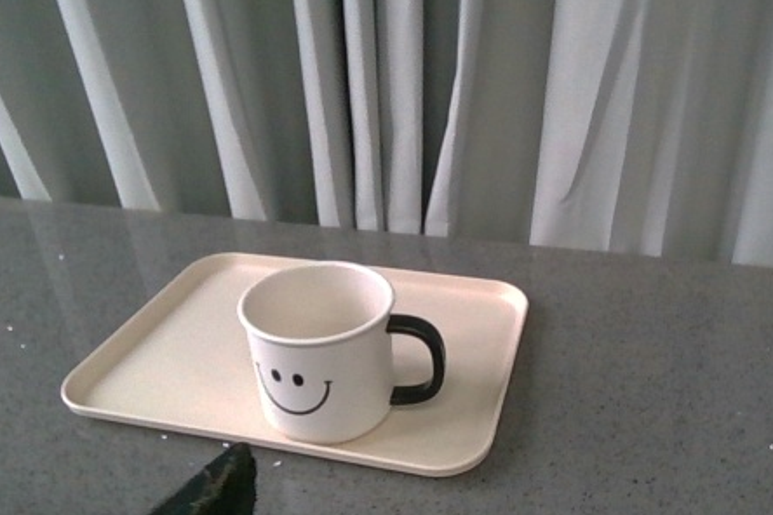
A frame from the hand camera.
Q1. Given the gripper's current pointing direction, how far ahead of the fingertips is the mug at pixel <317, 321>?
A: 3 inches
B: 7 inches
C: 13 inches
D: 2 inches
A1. C

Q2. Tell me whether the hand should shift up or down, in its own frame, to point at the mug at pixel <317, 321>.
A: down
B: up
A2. A

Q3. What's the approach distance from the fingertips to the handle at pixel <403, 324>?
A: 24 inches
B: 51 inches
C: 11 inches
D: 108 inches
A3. C

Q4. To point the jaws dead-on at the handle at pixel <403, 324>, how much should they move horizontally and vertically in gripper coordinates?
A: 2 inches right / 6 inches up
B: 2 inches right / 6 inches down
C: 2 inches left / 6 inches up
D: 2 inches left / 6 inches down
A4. D

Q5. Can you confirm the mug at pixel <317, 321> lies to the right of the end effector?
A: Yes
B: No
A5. B

